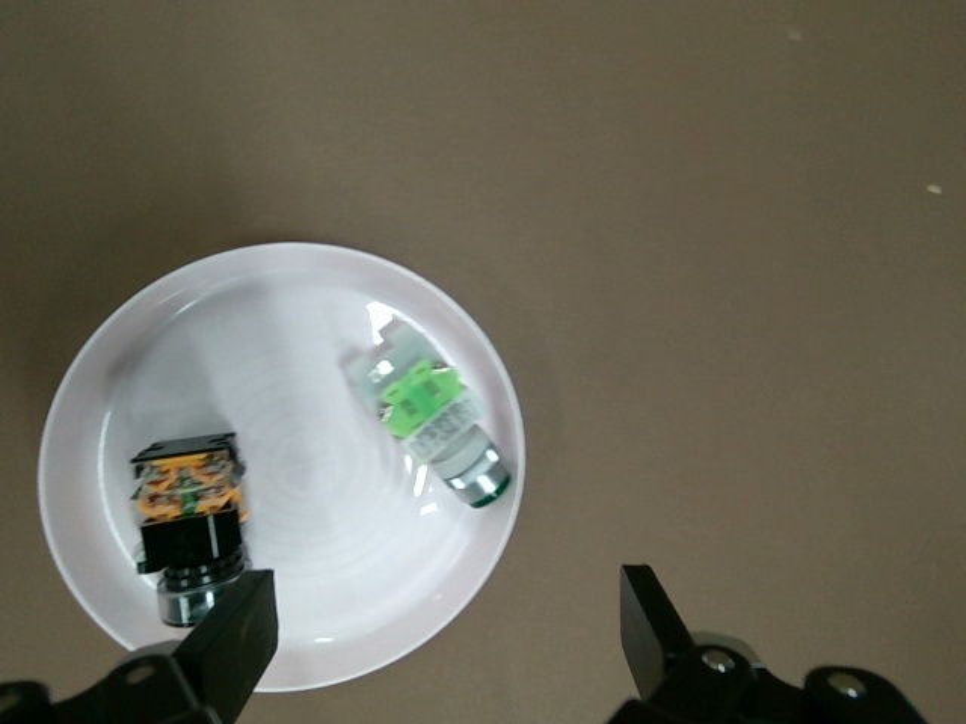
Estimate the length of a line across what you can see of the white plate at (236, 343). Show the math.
Real span ≈ 18.4 cm
Edge pixels: (59, 390), (507, 535)
Span in the image = √((507 − 59)² + (535 − 390)²) = 471 px
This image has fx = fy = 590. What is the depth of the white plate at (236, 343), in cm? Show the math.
Depth = focal length × real span ÷ span in the image = 590 × 18.4 ÷ 471 = 23.0 cm
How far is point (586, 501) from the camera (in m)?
0.292
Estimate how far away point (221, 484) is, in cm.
21.8
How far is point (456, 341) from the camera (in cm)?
24.9
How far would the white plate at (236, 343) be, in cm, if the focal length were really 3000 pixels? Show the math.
Depth = focal length × real span ÷ span in the image = 3000 × 18.4 ÷ 471 = 117.2 cm
